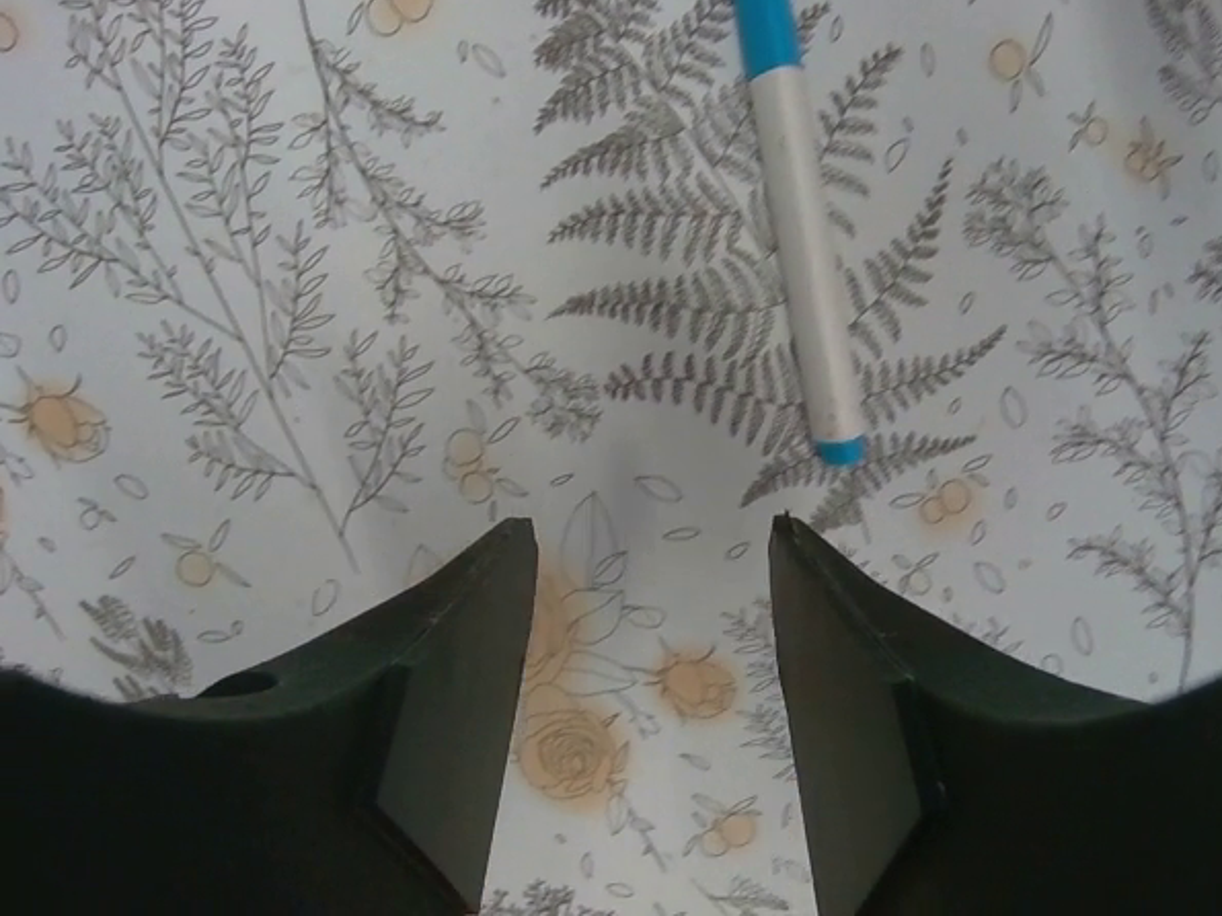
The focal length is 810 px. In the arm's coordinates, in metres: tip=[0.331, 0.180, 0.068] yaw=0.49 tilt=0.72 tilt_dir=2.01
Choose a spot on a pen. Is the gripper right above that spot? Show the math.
Pen: at (769, 33)
Going straight down, the gripper lands at: (644, 475)
Gap right in the image ≈ 0.028 m
Gap up in the image ≈ 0.102 m
Image right, in the arm's axes = (cos(yaw), sin(yaw)) = (cos(0.49), sin(0.49)) = (0.882, 0.471)
Image up, in the arm's axes = (-sin(yaw), cos(yaw)) = (-0.471, 0.882)
Move = gap right * image right + gap up * image up = 0.028 * (0.882, 0.471) + 0.102 * (-0.471, 0.882) = (-0.023, 0.103) m
Target = tip + move = (0.331, 0.180) + (-0.023, 0.103) = (0.308, 0.283) m
Length of the move = sqrt((-0.023)^2 + 0.103^2) = 0.106 m
Lined up (within 0.02 m)? 0.106 >= 0.02, so no
